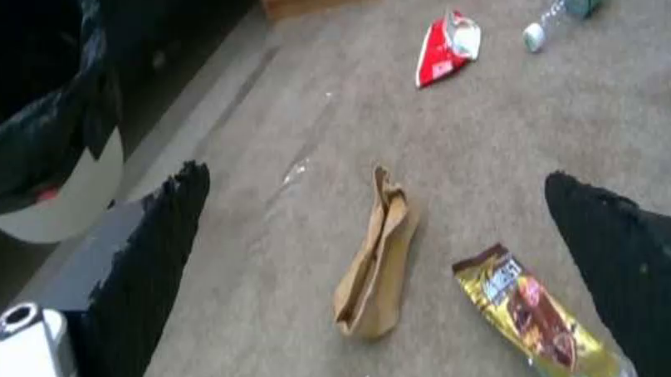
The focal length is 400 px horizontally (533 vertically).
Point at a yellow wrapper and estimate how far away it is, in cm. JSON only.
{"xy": [545, 324], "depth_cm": 39.7}
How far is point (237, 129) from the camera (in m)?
0.960
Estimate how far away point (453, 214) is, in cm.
54.5
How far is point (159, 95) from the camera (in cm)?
133.7
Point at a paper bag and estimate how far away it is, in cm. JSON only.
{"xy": [377, 266], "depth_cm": 46.9}
